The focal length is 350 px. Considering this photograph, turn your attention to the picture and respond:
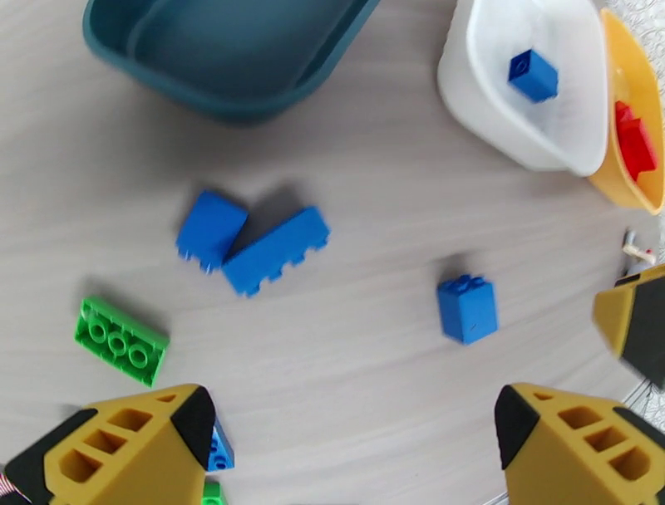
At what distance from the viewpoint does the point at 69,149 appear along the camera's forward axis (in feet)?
0.566

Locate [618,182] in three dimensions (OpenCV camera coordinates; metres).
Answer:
(0.266, -0.062, 0.247)

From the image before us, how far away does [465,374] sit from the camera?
0.873 ft

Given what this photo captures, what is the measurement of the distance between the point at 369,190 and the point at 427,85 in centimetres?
10.1

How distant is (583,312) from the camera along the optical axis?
1.034 feet

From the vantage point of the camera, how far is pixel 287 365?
223 millimetres

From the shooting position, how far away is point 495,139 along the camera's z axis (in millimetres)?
240

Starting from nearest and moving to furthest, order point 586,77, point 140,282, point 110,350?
1. point 110,350
2. point 140,282
3. point 586,77

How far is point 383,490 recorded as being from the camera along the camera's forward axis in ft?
0.819

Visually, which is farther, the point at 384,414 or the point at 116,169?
the point at 384,414

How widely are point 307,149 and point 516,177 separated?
184 millimetres

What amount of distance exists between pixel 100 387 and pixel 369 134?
265mm

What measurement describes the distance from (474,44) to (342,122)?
10.6cm

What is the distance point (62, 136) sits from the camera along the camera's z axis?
170mm

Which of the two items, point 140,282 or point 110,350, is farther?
point 140,282

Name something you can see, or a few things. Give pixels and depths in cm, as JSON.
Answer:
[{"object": "yellow bin", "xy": [618, 178], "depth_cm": 24.3}, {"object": "green brick", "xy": [120, 340], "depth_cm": 17.5}, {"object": "white bin", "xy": [498, 125], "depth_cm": 21.0}]

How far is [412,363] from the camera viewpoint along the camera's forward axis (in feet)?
0.820

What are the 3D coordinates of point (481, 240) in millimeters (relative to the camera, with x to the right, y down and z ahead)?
(112, -5, 264)
